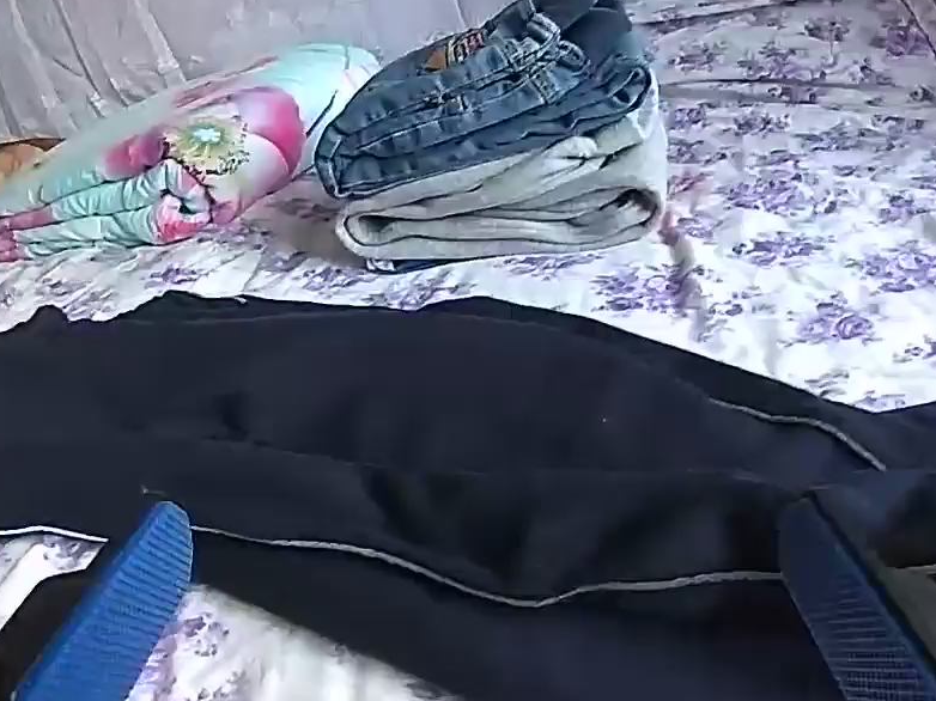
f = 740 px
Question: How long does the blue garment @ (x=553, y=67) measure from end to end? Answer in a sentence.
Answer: It measures roughly 24.5 cm.

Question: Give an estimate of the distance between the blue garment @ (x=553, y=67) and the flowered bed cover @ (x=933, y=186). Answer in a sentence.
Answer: My estimate is 30.7 cm.

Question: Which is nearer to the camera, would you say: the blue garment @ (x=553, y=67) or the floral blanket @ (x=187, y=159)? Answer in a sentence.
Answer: The blue garment is in front.

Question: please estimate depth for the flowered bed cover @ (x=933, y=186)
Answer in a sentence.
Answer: The flowered bed cover @ (x=933, y=186) sits about 49.1 cm away.

